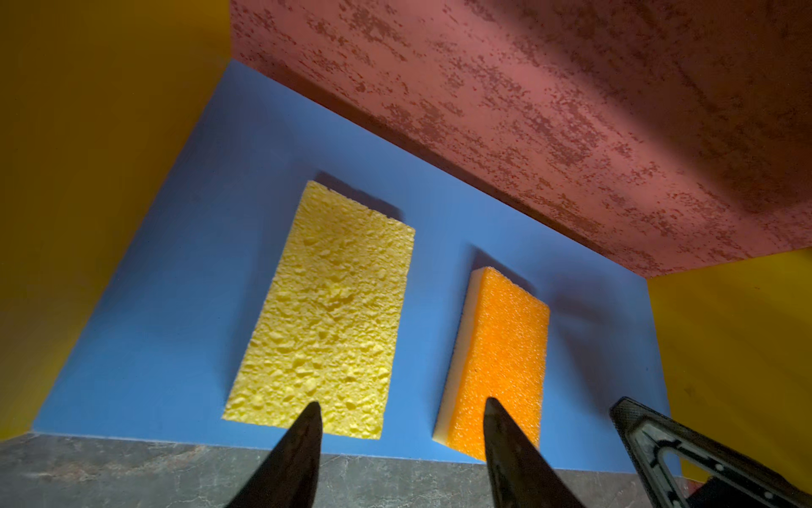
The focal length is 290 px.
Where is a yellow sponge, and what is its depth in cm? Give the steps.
Location: (319, 353)
Edge pixels: (266, 299), (395, 344)
Apparent span = sqrt((395 - 266)^2 + (344 - 299)^2) = 137 px
Real span ≈ 7.4 cm
Depth = focal length * real span / apparent span = 290 * 7.4 / 137 = 15.7 cm
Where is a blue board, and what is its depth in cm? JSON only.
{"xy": [145, 379], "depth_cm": 12.6}
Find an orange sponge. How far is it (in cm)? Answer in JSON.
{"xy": [500, 348], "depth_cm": 19.9}
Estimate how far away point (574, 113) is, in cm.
24.9
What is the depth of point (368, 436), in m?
0.15
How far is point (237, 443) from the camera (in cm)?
13.6
